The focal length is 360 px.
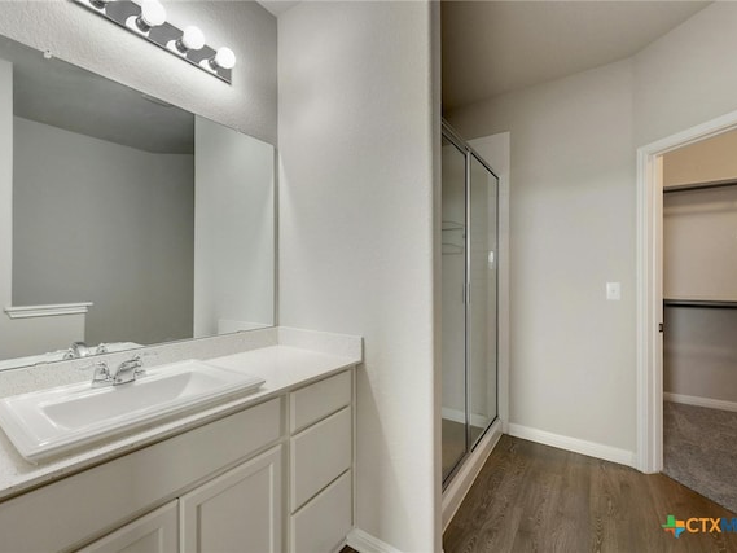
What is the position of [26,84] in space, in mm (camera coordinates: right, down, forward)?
(-1138, -637, 1153)

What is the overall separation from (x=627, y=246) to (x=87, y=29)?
2975 mm

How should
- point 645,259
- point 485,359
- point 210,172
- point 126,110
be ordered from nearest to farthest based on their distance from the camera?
point 126,110 < point 210,172 < point 645,259 < point 485,359

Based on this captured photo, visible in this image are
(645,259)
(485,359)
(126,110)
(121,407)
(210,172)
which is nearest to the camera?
(121,407)

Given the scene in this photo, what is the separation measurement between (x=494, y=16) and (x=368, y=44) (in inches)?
33.8

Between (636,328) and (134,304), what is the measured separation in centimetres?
278

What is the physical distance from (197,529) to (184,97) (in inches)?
65.2

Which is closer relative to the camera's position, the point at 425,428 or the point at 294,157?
the point at 425,428

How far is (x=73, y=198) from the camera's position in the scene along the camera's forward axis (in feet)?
4.13

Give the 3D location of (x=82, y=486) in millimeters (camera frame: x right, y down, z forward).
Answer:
(-644, 471, 784)

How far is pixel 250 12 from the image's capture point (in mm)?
1831

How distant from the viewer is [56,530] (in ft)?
2.45

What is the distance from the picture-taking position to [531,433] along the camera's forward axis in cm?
266

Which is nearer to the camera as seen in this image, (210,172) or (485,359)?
(210,172)

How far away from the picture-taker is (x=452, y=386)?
206cm

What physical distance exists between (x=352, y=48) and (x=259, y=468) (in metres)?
1.78

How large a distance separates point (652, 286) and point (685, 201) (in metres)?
1.57

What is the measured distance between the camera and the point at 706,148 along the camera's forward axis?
10.0 feet

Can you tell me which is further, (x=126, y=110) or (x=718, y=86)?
(x=718, y=86)

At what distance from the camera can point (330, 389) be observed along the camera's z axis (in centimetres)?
148

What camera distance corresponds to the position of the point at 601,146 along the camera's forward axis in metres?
2.44

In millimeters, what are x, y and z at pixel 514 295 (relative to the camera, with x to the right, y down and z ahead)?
(1115, 148, 2760)

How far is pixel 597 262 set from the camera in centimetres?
245
